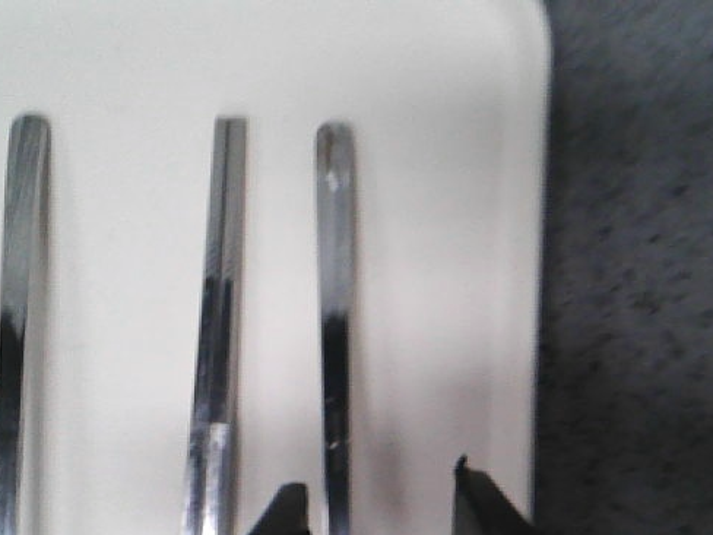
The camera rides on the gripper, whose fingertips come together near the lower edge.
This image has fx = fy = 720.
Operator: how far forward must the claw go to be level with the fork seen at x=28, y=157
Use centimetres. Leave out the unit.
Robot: 9.3
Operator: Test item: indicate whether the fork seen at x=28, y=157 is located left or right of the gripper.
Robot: left
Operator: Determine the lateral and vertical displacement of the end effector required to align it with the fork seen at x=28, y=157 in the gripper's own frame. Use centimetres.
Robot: 9.2 left, 4.8 up
